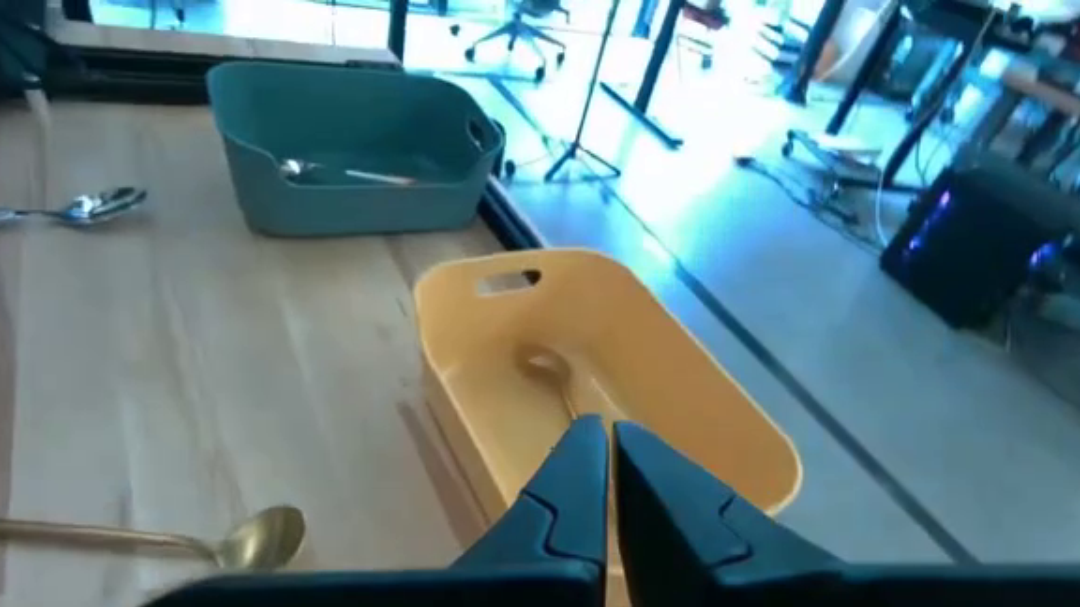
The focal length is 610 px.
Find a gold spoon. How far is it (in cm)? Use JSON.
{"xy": [546, 366], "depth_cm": 41.0}
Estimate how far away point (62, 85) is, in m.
0.506
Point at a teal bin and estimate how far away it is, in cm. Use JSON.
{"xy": [368, 124], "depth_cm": 54.5}
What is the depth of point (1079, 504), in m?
1.853
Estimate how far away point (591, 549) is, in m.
0.061
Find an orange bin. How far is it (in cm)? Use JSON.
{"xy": [576, 306], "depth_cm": 41.5}
